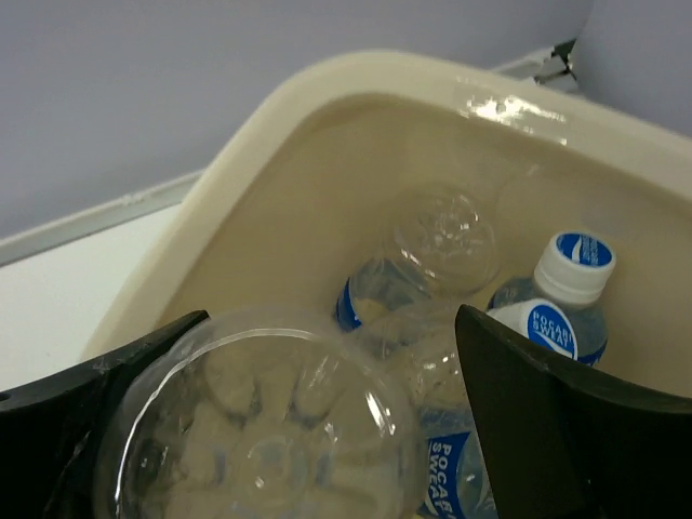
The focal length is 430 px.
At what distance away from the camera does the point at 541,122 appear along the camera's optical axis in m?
0.158

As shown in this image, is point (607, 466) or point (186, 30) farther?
point (186, 30)

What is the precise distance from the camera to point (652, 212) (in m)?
0.152

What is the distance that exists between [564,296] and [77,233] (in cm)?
53.1

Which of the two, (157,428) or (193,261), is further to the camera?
(193,261)

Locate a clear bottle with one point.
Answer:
(261, 433)

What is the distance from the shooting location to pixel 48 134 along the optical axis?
40.2 centimetres

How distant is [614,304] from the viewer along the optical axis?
0.197 metres

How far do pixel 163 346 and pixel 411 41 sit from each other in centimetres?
41.8

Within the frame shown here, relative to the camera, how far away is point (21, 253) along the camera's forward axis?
512mm

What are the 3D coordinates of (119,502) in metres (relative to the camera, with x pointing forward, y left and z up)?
(0.090, 0.049, -0.051)

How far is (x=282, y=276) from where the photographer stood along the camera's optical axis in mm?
213

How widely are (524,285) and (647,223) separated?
0.226ft

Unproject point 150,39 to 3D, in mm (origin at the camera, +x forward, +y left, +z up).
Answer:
(351, 164, 185)

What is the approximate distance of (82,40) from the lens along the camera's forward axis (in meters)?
0.335

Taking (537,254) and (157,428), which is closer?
(157,428)

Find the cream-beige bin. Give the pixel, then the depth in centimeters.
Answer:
[356,81], 17.3 centimeters

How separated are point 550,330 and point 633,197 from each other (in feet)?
0.202

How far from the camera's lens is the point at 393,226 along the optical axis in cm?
24.4
